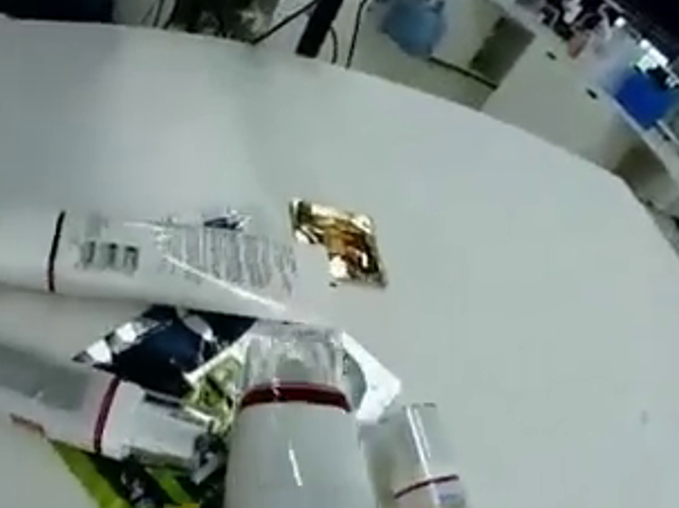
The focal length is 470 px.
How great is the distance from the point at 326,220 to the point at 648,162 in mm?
2940

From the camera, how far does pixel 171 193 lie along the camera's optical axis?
282mm

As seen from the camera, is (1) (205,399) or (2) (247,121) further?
(2) (247,121)

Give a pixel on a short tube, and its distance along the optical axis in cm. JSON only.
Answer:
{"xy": [424, 475], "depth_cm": 19.7}

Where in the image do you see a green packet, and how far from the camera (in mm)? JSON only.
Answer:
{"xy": [117, 482], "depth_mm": 156}

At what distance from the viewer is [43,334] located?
18.5cm

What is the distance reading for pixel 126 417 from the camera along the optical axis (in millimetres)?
151

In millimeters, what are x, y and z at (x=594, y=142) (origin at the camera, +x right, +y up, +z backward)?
(1346, 617, -2178)

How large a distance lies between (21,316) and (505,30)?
3.87m

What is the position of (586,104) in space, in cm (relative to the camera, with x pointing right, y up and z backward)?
(132.8, 83.4, -220.3)

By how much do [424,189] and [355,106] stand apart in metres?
0.13

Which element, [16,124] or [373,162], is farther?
[373,162]

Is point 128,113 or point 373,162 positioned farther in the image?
point 373,162

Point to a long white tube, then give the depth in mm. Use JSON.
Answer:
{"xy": [140, 251], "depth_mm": 207}

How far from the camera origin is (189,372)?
205 mm

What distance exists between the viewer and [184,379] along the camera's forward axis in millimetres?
201

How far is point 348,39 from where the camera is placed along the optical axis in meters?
2.09

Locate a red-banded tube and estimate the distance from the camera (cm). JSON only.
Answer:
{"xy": [50, 392], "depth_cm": 14.3}

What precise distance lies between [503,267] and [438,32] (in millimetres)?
3258

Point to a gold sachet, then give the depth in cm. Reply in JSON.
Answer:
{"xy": [337, 240], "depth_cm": 31.7}

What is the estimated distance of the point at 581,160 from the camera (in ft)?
2.70

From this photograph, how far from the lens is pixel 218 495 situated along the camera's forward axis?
0.554 feet

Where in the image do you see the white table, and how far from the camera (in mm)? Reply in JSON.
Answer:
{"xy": [599, 352], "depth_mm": 390}
